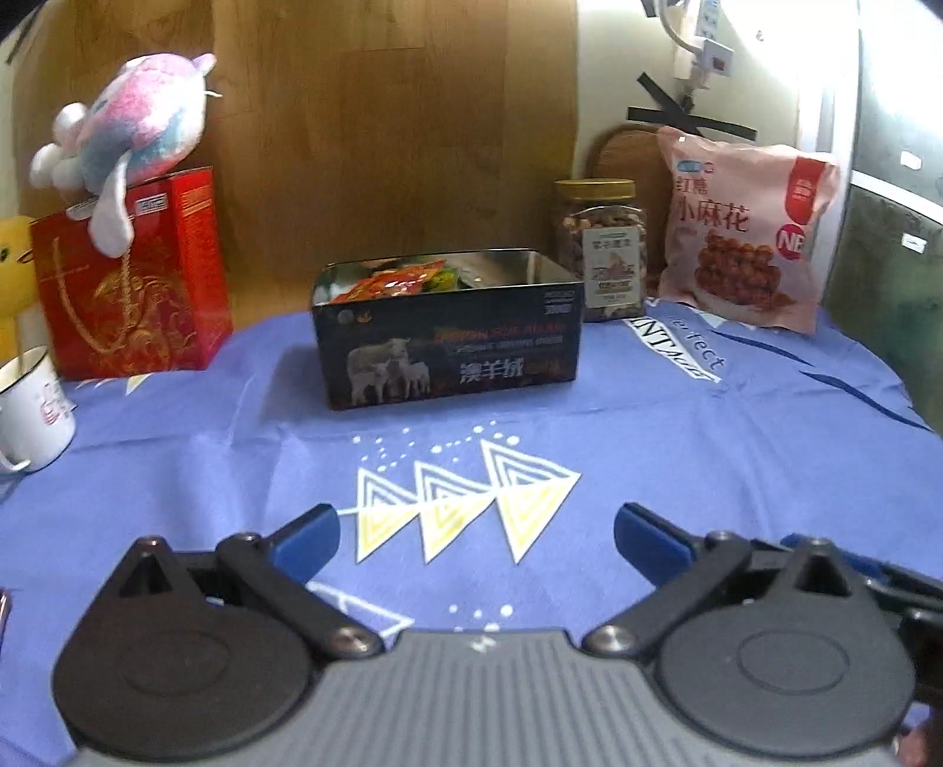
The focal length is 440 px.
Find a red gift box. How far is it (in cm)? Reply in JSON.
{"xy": [129, 284], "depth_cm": 30.8}
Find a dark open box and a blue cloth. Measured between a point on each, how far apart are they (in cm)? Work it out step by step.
Dark open box: pixel (448, 348), depth: about 31.7 cm
Blue cloth: pixel (648, 442), depth: about 29.1 cm
Gap in the image plane: about 15.5 cm
Depth gap = 31.7 - 29.1 = 2.6 cm
Distance = sqrt(gap in the image plane^2 + depth gap^2) = sqrt(15.5^2 + 2.6^2) = 15.7 cm
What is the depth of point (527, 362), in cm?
34.1
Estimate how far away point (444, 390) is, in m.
0.335
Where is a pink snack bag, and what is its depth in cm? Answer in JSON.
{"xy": [742, 235], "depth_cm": 41.4}
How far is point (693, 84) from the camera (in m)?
0.398
